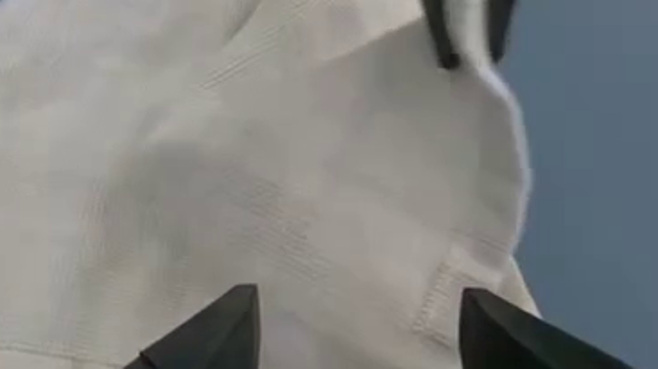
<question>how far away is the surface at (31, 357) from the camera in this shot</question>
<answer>160 mm</answer>
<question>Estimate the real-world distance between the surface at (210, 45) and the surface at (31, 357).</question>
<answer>142 mm</answer>
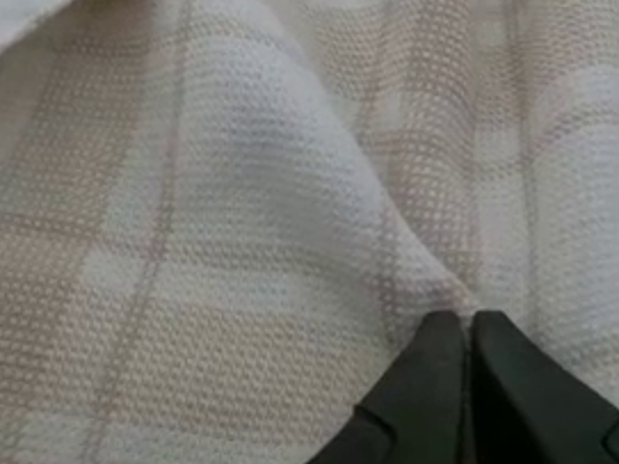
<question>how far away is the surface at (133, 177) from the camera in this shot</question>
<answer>134 mm</answer>
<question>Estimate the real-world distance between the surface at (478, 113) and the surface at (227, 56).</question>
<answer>47 mm</answer>
